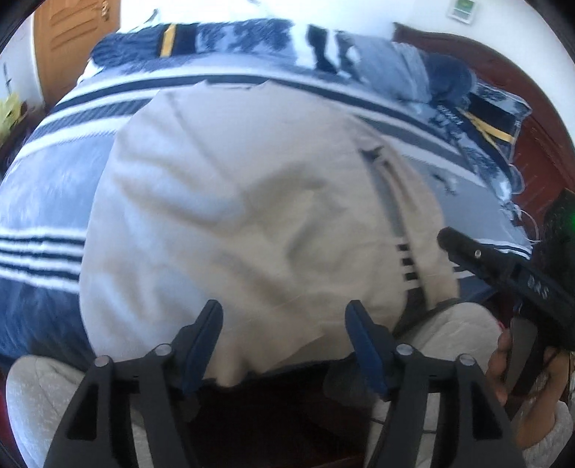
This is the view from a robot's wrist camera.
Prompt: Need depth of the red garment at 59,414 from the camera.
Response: I can't see the red garment here.

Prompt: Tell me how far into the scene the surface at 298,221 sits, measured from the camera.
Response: 10.9 inches

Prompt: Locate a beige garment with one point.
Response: 232,217

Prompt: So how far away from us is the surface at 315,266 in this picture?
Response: 10.2 inches

